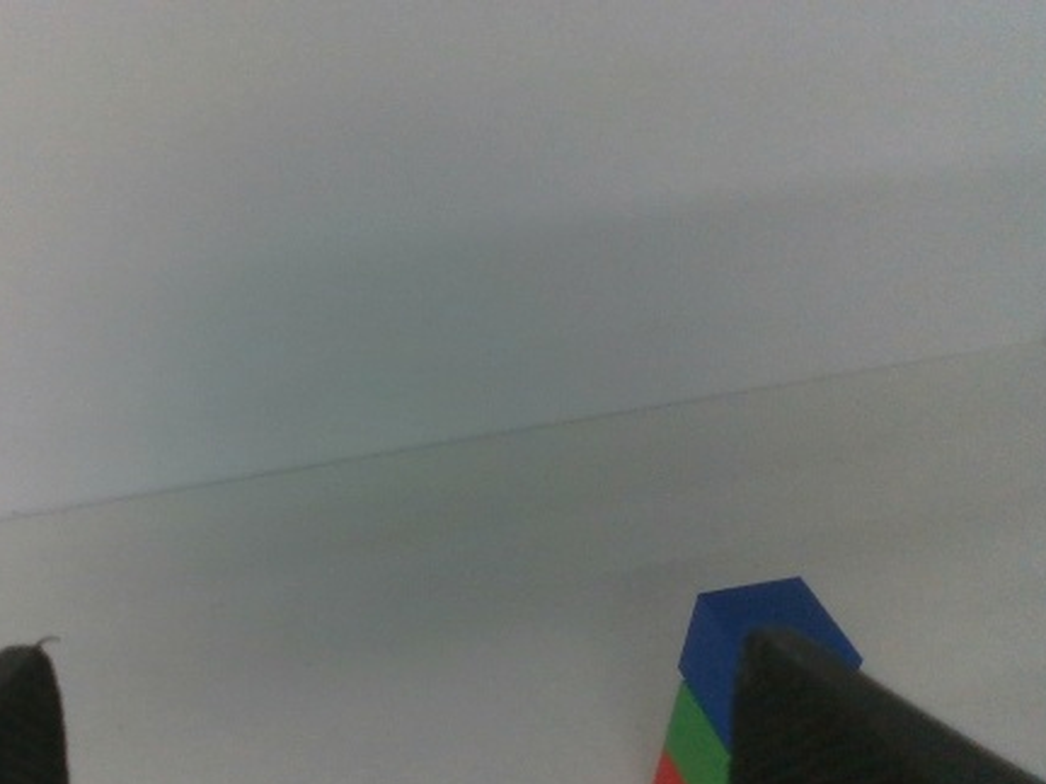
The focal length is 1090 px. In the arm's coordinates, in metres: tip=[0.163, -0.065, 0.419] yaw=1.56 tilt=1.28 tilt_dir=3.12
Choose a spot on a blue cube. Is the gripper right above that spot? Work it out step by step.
Blue cube: pixel (778, 603)
Where the gripper would land: below the picture
Gap right in the picture ≈ 0.180 m
Gap up in the picture ≈ 0.247 m
Picture right, in the arm's axes = (cos(yaw), sin(yaw)) = (cos(1.56), sin(1.56)) = (0.011, 1.000)
Picture up, in the arm's axes = (-sin(yaw), cos(yaw)) = (-1.000, 0.011)
Move = gap right × picture right + gap up × picture up = 0.180 × (0.011, 1.000) + 0.247 × (-1.000, 0.011) = (-0.245, 0.183) m
Goal = tip + move = (0.163, -0.065) + (-0.245, 0.183) = (-0.082, 0.118) m
Length of the move = √((-0.245)² + 0.183²) = 0.306 m
Lined up (within 0.02 m)? 0.306 ≥ 0.02, so no
